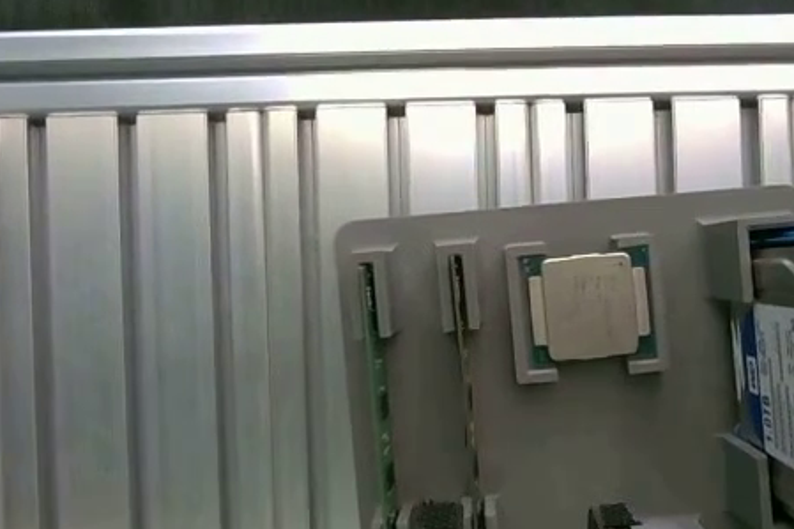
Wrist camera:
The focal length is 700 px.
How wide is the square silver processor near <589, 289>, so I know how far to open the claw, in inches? I'd put it at 1.5 in.
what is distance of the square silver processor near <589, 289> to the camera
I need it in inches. About 11.4 in from the camera.
